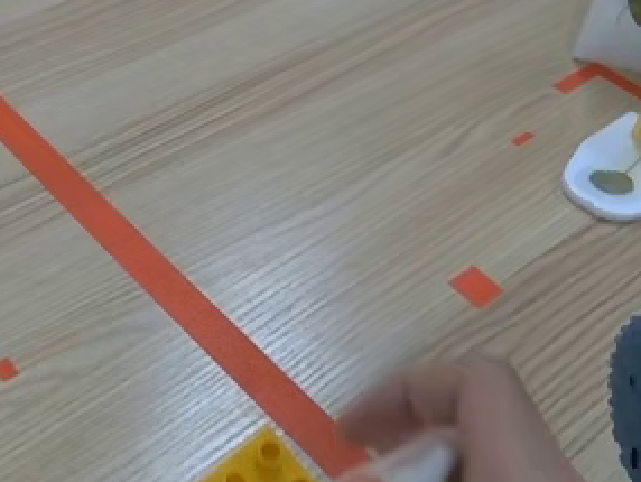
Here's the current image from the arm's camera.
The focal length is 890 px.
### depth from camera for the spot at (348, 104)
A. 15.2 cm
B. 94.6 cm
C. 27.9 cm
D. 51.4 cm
D. 51.4 cm

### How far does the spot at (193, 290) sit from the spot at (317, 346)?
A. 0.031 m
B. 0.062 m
B. 0.062 m

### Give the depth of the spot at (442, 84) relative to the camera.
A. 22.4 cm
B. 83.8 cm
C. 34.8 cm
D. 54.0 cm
D. 54.0 cm

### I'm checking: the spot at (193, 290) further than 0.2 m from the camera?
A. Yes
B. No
A. Yes

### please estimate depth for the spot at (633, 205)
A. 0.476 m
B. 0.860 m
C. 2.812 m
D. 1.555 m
A. 0.476 m

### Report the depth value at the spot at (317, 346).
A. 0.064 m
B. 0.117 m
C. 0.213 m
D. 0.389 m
D. 0.389 m

